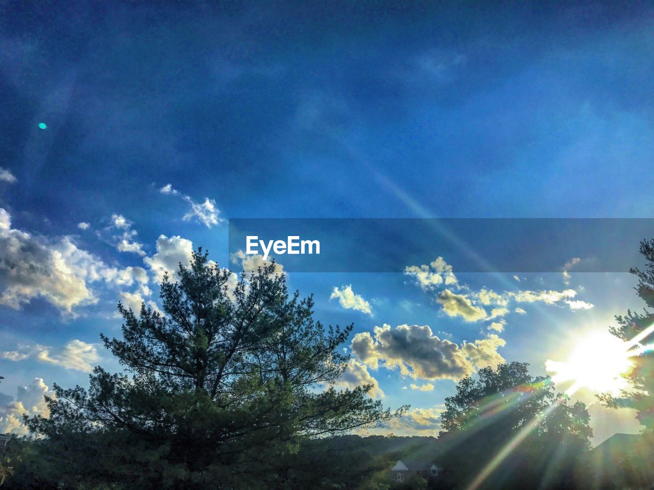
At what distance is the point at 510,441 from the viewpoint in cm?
4598

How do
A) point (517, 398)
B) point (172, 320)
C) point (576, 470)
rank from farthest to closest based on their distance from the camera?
point (517, 398) > point (576, 470) > point (172, 320)

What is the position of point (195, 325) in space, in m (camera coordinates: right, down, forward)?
(-5.30, 3.25, 17.05)

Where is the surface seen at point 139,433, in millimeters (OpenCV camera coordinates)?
(-6797, 6873, 15418)

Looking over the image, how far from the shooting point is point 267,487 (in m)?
15.0

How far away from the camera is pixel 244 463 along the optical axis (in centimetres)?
1492

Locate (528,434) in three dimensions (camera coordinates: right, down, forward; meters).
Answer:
(23.36, 21.99, 49.24)

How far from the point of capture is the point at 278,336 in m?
19.6

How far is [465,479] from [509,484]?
3.76 metres

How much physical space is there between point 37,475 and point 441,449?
42672mm

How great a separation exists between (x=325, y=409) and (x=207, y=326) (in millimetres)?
5860

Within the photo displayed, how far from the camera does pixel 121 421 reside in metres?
15.4

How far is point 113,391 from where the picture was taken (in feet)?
50.6

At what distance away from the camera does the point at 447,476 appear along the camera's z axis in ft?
128

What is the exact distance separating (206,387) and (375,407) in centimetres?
715

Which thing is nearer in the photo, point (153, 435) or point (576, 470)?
point (153, 435)

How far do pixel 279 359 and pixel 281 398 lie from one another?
15.1ft

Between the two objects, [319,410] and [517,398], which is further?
[517,398]

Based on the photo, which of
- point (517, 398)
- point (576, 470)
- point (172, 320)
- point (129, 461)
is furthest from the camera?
point (517, 398)

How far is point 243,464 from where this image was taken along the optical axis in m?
14.9

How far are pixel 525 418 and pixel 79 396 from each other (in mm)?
52299

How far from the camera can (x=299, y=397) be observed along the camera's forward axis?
712 inches

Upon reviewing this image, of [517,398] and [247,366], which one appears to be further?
[517,398]
